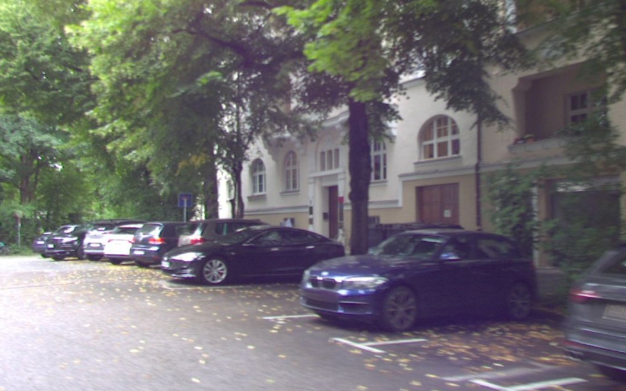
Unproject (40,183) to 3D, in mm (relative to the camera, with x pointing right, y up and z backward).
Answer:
(-24663, 1008, -56909)

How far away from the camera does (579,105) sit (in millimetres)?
20415

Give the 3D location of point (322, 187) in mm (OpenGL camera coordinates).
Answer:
(474, 369, -30694)

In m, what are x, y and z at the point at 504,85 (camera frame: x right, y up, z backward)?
(6.28, 3.47, -20.21)

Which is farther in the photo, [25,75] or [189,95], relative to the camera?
[25,75]

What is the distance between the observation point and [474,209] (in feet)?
69.4

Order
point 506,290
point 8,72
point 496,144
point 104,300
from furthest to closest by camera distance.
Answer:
1. point 8,72
2. point 496,144
3. point 104,300
4. point 506,290

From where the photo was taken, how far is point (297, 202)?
32.4 meters

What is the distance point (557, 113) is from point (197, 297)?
46.6ft

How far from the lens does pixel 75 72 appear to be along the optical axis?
2523 cm

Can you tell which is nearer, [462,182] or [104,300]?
[104,300]

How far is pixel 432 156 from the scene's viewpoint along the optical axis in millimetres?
25916

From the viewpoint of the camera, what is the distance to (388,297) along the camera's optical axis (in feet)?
27.2

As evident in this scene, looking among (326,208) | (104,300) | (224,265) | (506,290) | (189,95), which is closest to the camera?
(506,290)

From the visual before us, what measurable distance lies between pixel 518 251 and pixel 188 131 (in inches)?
291

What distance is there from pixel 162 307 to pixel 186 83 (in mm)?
4281

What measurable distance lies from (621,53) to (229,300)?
7962 mm

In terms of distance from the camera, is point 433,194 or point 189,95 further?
point 433,194

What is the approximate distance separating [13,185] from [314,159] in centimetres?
2797

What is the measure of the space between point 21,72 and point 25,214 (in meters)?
23.7

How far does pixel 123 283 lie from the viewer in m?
14.8

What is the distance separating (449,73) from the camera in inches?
634

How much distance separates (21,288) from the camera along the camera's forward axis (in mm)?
13558
